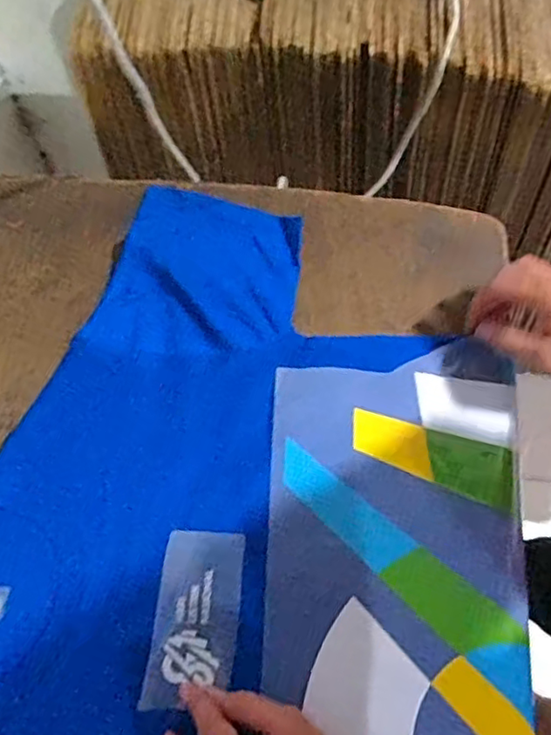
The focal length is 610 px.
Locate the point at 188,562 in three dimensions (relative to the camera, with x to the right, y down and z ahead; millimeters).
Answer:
(-70, 158, 497)

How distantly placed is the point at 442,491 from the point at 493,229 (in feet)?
0.913

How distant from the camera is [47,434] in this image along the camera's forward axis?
0.545 meters

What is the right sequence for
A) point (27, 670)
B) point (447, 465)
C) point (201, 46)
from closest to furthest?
point (27, 670)
point (447, 465)
point (201, 46)

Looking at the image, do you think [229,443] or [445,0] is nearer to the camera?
[229,443]

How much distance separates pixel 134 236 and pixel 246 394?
202 mm

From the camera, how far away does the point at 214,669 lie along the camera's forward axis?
467 millimetres

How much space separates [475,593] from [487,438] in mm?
131

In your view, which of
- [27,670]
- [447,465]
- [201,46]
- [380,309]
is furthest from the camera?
[201,46]

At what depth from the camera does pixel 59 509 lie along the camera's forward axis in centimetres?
51.6

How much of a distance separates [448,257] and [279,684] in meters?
0.416

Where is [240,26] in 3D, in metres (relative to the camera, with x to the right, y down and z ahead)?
(-0.041, -0.392, 0.689)

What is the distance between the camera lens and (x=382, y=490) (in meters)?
0.520

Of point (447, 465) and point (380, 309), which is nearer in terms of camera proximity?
point (447, 465)

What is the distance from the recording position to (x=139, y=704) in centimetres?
45.4

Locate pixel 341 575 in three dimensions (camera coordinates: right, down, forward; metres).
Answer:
(0.053, 0.168, 0.499)

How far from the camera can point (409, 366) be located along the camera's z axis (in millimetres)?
558

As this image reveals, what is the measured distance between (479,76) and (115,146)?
46.9 centimetres

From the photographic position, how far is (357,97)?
2.434 feet

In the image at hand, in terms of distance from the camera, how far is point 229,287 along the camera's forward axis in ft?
1.913

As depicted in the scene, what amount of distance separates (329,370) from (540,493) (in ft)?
3.055

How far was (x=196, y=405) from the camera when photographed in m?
0.544
